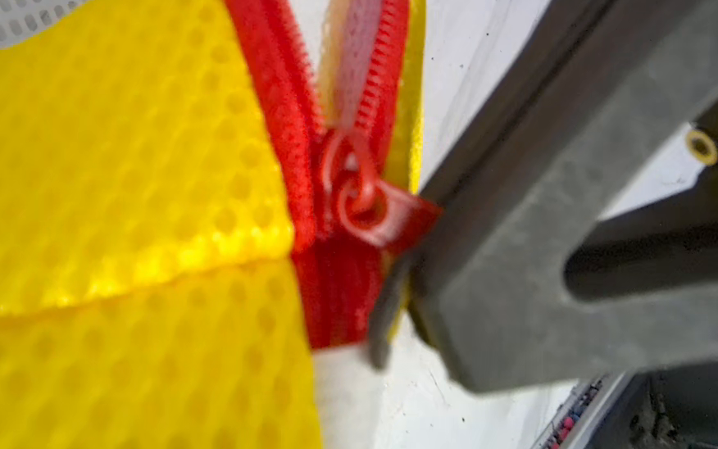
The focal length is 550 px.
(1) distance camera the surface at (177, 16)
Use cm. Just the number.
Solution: 6.2
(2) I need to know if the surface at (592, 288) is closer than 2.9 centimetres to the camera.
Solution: nope
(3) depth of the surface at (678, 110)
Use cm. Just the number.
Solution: 6.1
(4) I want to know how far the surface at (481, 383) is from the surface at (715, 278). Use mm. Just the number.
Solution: 30
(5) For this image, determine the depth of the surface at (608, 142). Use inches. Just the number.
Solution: 2.4
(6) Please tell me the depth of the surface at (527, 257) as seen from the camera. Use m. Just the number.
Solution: 0.064
